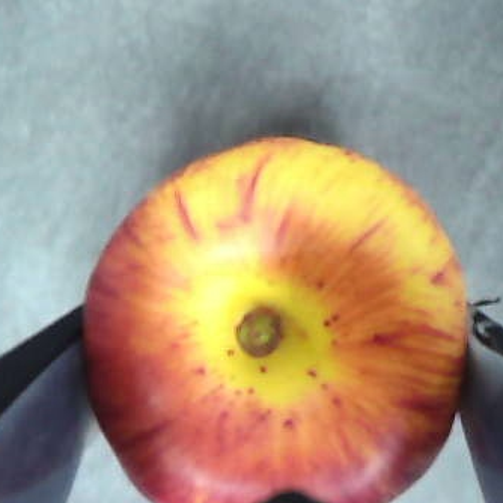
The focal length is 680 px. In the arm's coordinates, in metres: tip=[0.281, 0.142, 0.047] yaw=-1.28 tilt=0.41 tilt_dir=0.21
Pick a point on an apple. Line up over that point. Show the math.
Apple: at (276, 330)
Spot straight below the gripper: (279, 320)
Gap right in the picture ≈ -0.003 m
Gap up in the picture ≈ 0.004 m
Picture right, in the arm's axes = (cos(yaw), sin(yaw)) = (cos(-1.28), sin(-1.28)) = (0.287, -0.958)
Picture up, in the arm's axes = (-sin(yaw), cos(yaw)) = (0.958, 0.287)
Move = gap right * picture right + gap up * picture up = -0.003 * (0.287, -0.958) + 0.004 * (0.958, 0.287) = (0.003, 0.004) m
Target = tip + move = (0.281, 0.142) + (0.003, 0.004) = (0.284, 0.146) m
Length of the move = sqrt(0.003^2 + 0.004^2) = 0.005 m
Lined up before moving (within 0.02 m)? 0.005 < 0.02, so yes
